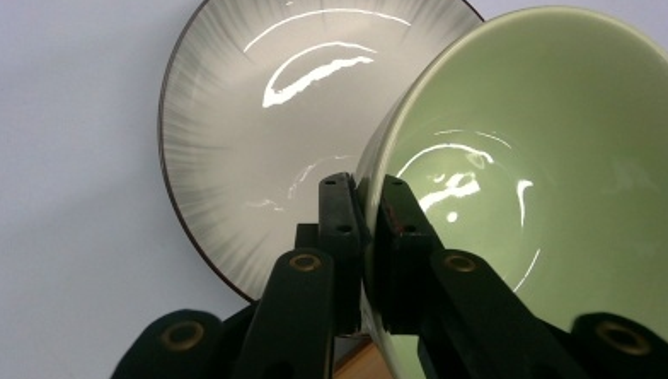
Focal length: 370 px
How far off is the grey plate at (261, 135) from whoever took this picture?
18.1 cm.
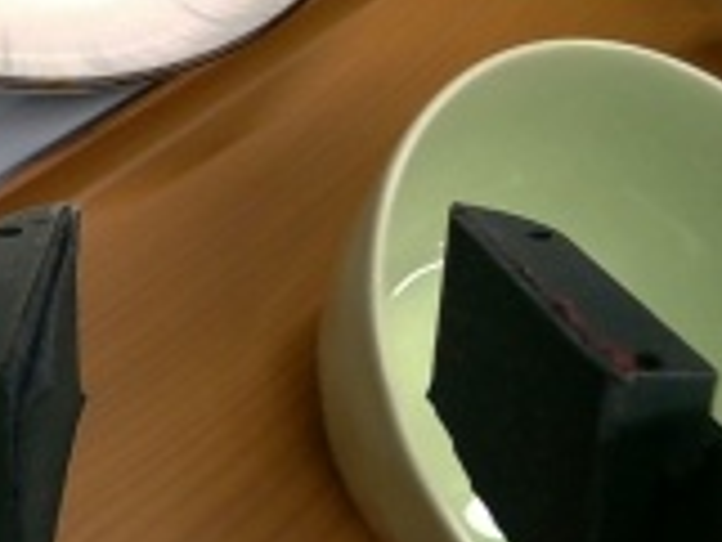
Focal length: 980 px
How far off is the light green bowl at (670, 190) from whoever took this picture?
23.4 cm.
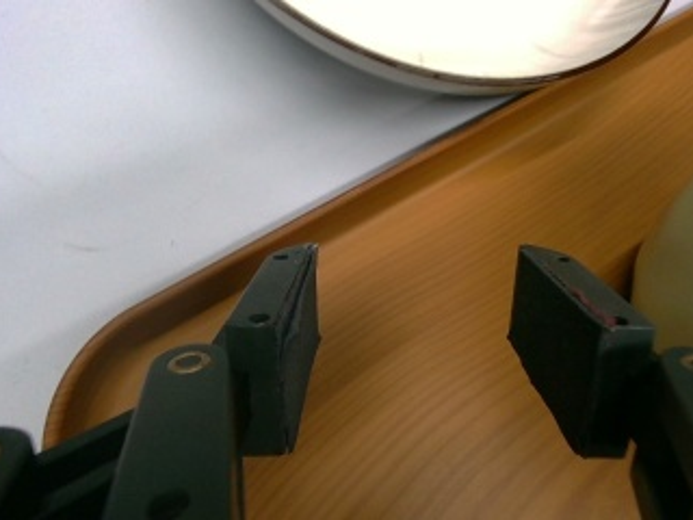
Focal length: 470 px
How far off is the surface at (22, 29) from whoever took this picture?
14.2 cm.
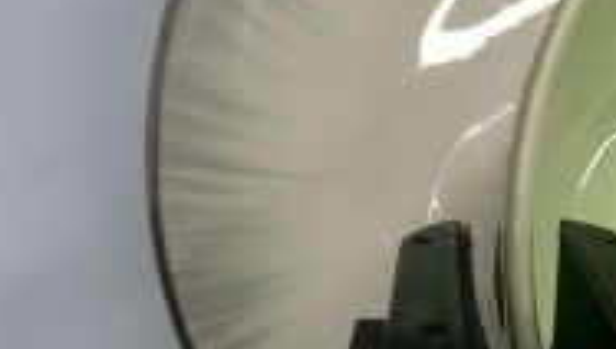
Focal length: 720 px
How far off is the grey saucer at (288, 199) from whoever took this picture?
13.8 cm.
